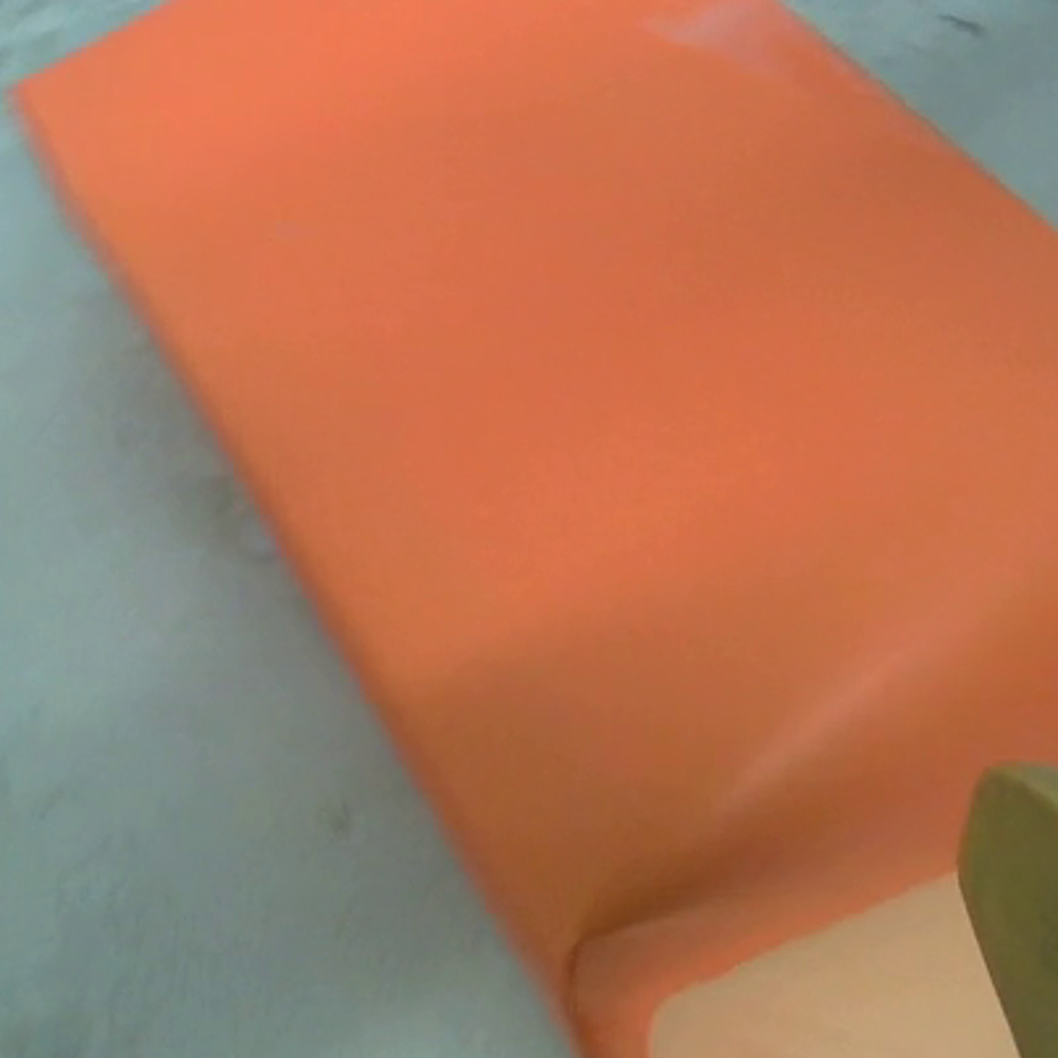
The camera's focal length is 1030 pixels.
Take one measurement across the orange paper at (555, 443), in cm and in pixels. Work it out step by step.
Physical span ≈ 14.6 cm
Edge pixels: (312, 591), (991, 181)
Apparent span = √((991 − 312)² + (591 − 181)²) = 793 px
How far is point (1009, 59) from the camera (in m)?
0.295
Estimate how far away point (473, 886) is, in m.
0.214
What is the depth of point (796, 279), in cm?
18.5
